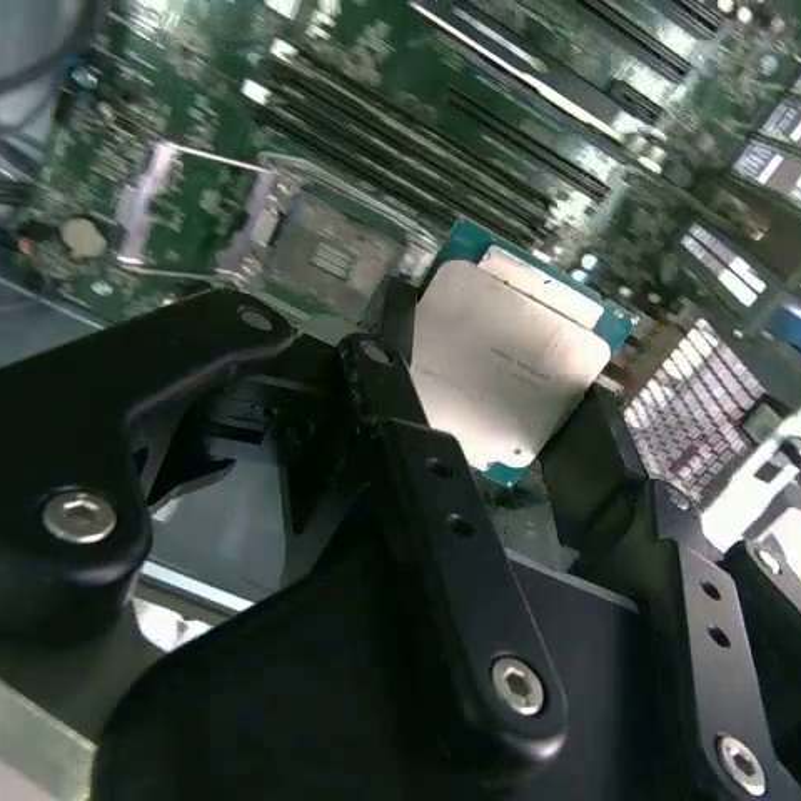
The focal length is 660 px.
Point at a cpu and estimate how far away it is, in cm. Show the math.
Location: (509, 359)
Endpoints: (415, 307), (575, 407)
Span in the image = √((575 - 415)² + (407 - 307)²) = 189 px
Physical span ≈ 4.4 cm
Depth = focal length · physical span / span in the image = 660 · 4.4 / 189 = 15.4 cm
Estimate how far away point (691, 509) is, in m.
0.123
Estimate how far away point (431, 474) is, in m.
0.087
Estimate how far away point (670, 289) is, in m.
0.337
